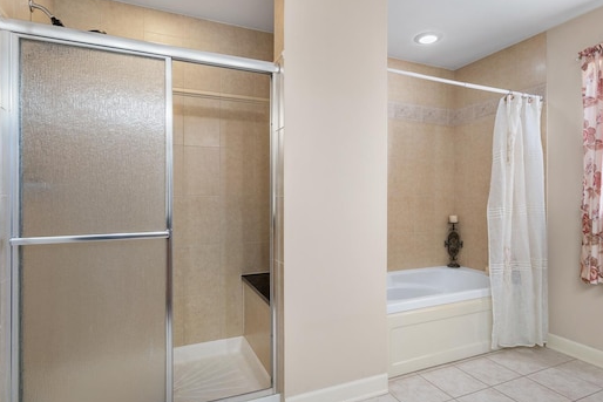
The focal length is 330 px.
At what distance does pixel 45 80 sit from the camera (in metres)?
1.50

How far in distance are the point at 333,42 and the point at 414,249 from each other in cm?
224

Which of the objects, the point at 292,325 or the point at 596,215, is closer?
the point at 292,325

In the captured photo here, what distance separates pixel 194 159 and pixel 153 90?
0.96m

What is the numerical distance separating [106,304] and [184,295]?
1006 mm

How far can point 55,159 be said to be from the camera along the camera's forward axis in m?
1.51

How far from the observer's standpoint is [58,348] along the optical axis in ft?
4.94

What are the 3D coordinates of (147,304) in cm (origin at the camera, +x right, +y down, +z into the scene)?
(-76, 51, 166)

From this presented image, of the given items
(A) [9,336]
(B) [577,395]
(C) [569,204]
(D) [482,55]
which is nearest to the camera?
(A) [9,336]

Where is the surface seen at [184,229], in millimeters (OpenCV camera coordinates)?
(-889, 218, 2562)

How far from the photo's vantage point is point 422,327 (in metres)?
2.30

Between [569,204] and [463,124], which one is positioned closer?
[569,204]

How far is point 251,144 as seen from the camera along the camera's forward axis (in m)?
2.76

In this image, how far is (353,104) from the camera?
1978 millimetres

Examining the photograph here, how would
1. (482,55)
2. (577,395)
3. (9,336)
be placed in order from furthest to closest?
(482,55) → (577,395) → (9,336)

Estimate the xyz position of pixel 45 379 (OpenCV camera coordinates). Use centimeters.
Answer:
(-113, 79, 149)

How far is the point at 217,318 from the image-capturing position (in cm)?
265

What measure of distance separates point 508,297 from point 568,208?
2.77 feet

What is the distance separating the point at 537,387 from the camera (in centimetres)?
205

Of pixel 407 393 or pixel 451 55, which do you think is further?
pixel 451 55

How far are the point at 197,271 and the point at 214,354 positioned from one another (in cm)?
68

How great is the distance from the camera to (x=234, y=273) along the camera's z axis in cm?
271

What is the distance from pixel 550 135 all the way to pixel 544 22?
882mm
